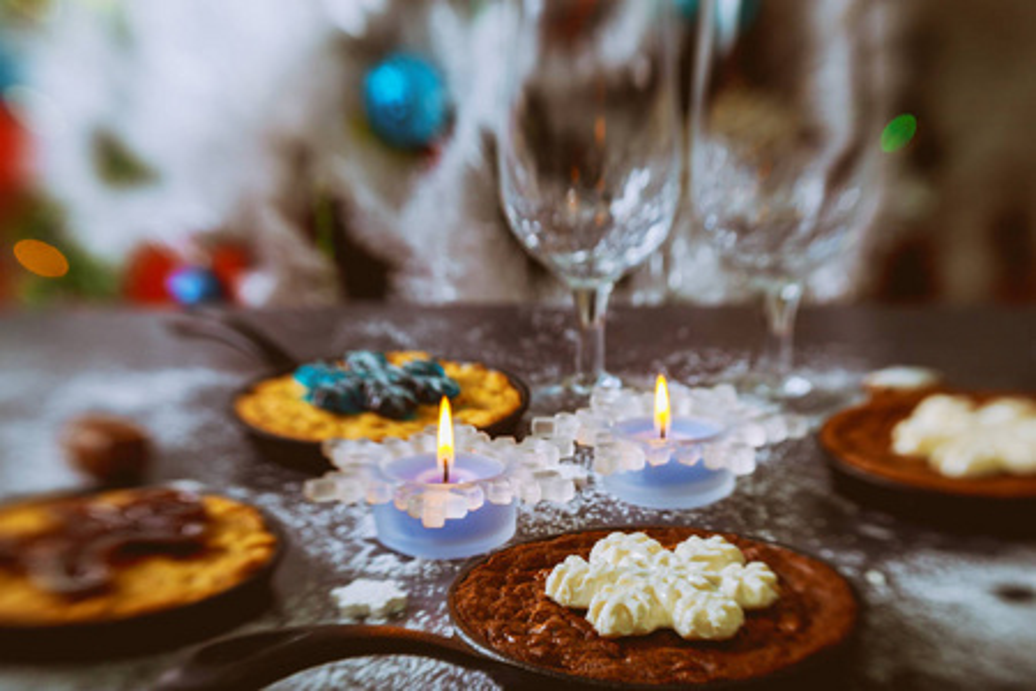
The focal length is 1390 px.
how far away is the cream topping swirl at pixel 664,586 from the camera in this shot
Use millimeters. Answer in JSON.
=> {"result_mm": 381}
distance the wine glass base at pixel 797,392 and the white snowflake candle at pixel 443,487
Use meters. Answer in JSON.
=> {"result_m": 0.25}
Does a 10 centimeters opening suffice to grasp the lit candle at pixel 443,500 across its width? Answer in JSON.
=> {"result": true}
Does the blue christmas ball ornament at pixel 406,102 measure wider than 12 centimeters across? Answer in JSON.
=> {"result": false}
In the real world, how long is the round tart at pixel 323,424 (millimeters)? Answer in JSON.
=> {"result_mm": 108}
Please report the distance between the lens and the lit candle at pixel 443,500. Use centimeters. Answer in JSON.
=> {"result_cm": 42}
